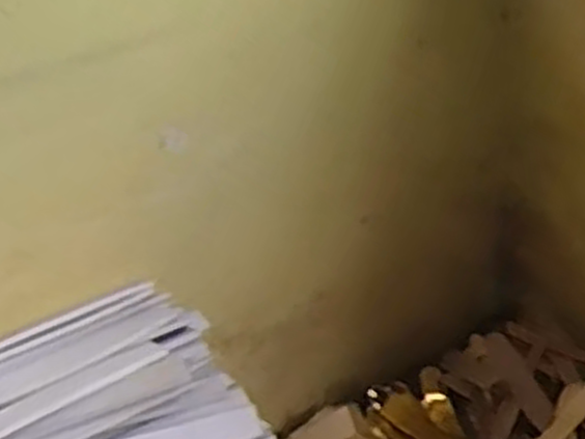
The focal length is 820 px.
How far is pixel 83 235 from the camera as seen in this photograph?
525 millimetres

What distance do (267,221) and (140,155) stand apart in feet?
0.354

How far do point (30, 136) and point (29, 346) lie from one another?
117 millimetres

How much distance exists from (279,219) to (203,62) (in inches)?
5.06

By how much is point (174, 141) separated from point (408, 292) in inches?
9.59

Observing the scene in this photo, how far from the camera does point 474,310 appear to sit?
70.5cm

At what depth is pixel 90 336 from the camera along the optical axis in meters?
0.506

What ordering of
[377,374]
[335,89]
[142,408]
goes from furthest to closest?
[377,374], [335,89], [142,408]

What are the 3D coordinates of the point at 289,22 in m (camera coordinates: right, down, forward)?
(0.002, -0.123, 0.548)

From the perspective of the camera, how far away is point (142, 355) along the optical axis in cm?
50.9

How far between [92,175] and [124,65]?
0.070m

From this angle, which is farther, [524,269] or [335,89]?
[524,269]

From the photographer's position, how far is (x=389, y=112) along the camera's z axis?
0.612m

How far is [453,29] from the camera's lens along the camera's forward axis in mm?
609

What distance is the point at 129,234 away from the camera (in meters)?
0.537

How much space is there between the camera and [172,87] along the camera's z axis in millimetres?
500

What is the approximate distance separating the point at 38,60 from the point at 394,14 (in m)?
0.247

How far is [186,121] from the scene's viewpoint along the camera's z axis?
520 millimetres

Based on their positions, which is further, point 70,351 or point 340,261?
point 340,261

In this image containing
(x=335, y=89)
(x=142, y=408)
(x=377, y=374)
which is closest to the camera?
(x=142, y=408)

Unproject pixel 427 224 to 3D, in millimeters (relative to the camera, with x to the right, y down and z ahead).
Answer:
(109, 4, 658)

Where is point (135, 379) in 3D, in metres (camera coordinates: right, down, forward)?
(-0.086, 0.092, 0.494)

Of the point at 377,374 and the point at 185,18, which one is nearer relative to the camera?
the point at 185,18
